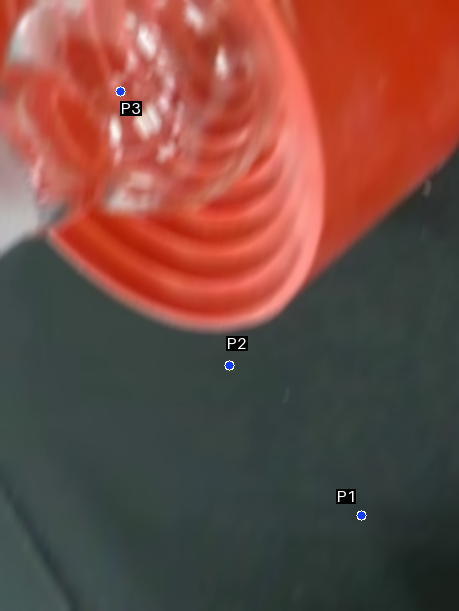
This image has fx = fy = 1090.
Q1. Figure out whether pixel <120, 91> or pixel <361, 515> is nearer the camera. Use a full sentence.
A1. Comparing pixel <361, 515> and pixel <120, 91>, the smaller distance from the camera belongs to pixel <120, 91>.

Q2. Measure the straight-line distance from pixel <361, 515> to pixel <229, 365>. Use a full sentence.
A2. The straight-line distance between pixel <361, 515> and pixel <229, 365> is 2.1 inches.

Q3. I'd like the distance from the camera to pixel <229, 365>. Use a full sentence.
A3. The depth at pixel <229, 365> is 11.9 inches.

